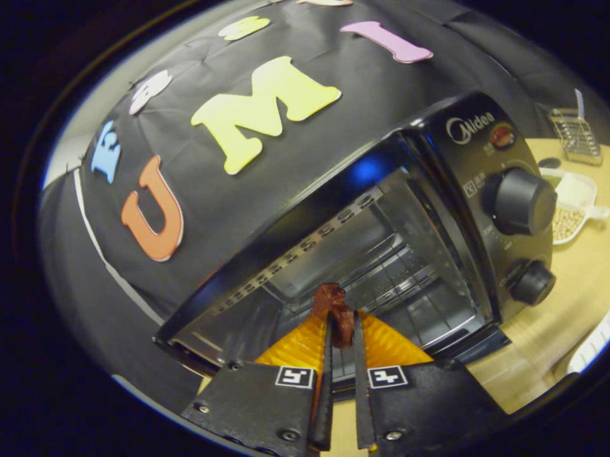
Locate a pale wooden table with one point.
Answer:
[594, 273]

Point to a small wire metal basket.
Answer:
(576, 134)

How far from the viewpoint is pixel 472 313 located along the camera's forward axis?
10.5 centimetres

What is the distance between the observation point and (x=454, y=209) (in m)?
0.070

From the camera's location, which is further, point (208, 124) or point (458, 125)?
point (208, 124)

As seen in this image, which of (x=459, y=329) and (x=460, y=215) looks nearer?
(x=460, y=215)

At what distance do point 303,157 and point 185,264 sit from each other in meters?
0.474

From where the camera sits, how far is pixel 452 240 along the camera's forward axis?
0.280ft

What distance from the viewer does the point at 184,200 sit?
1.622 ft

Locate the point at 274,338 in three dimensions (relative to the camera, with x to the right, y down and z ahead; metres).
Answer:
(-0.051, 0.173, 0.243)

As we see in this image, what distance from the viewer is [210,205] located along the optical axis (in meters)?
0.488

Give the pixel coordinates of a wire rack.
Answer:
(403, 282)

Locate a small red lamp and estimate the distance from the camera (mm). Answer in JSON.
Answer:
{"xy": [502, 136], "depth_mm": 45}

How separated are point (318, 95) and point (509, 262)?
530 mm

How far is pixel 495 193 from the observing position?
55 millimetres

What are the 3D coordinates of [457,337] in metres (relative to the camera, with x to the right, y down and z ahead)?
(0.110, 0.097, 0.100)

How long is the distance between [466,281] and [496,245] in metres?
0.046

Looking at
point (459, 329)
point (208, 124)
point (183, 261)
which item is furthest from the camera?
point (183, 261)

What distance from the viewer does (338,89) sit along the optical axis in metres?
0.389

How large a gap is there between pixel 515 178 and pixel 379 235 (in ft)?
0.834

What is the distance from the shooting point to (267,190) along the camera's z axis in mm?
463
